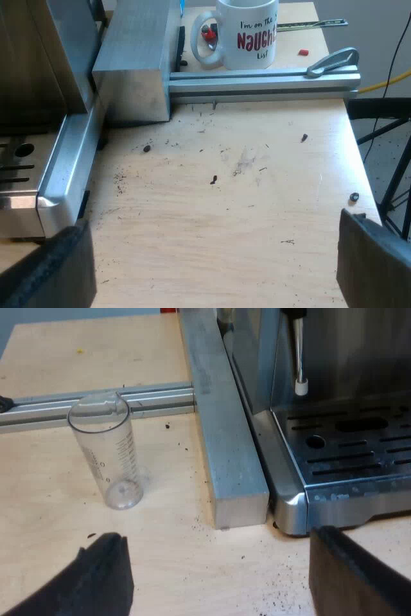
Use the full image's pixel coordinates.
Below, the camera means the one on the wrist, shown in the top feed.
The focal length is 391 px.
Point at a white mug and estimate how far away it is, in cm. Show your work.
Pixel: (242, 32)
Endpoints: (190, 35), (276, 35)
Apparent size = 276 − 190 = 86 px
Real size ≈ 11.8 cm
Depth = focal length × real size ÷ apparent size = 391 × 11.8 ÷ 86 = 53.6 cm
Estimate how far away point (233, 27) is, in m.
0.517
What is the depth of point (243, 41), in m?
0.527
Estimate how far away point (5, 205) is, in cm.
34.7
